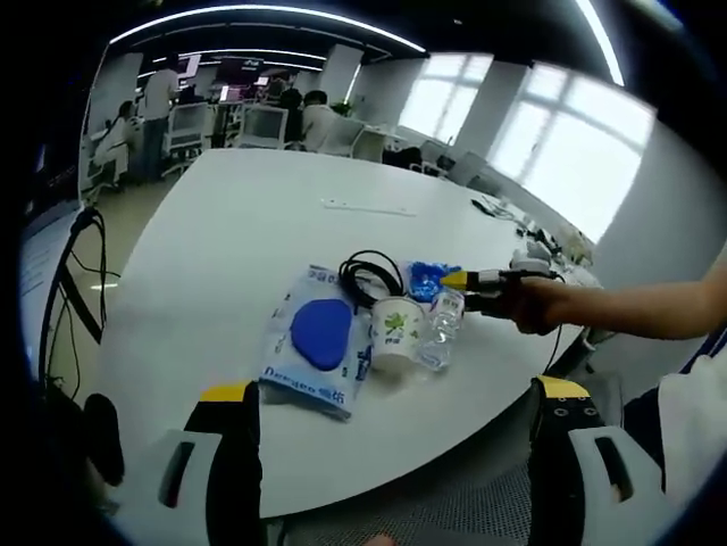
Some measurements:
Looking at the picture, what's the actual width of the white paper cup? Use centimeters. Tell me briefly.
Close to 6.1cm.
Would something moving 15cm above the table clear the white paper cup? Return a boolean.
True
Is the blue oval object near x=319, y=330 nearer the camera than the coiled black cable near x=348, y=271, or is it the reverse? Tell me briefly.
The blue oval object, I think.
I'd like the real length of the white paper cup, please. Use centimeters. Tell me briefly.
Approximately 9.6cm.
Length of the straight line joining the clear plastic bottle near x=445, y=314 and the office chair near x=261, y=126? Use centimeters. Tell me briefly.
They're about 221.3cm apart.
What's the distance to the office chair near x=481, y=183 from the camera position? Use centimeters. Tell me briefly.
228.4cm or so.
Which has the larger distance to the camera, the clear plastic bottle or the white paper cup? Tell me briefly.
The clear plastic bottle is more distant.
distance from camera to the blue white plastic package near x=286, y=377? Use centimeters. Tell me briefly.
22.5cm or so.
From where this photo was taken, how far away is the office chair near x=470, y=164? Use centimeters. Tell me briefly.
The office chair near x=470, y=164 sits about 206.0cm away.
